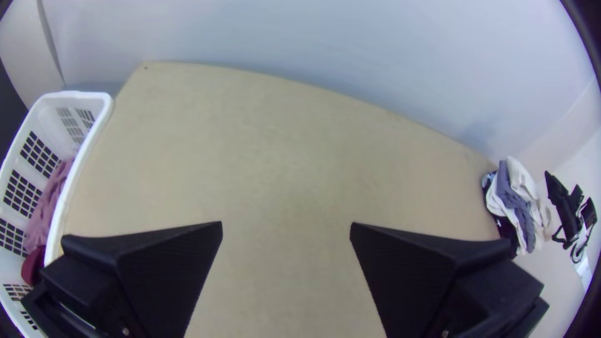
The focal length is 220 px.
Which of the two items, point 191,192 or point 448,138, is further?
point 448,138

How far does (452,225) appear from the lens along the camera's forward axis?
1.174 feet

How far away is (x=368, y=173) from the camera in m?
0.359

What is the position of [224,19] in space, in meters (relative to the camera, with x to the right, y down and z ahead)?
(-0.113, -0.284, 0.315)

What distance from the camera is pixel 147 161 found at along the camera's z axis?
0.913 feet

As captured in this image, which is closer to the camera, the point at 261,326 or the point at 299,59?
the point at 261,326

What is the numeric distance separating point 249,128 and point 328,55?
22.2 centimetres

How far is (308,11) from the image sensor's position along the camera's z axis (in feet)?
0.996

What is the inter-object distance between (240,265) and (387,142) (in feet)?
1.176

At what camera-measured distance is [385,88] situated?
0.441m

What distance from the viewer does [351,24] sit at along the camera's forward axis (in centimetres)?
31.7

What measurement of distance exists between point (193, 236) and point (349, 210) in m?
0.278

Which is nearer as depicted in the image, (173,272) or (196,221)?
(173,272)

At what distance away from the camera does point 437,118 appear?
19.51 inches

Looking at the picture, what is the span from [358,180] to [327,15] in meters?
0.302

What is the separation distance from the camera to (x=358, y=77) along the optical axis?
1.393 ft

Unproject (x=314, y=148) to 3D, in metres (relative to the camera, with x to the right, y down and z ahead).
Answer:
(0.048, -0.042, 0.355)

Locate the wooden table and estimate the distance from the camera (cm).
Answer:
[282,156], 33.3 cm
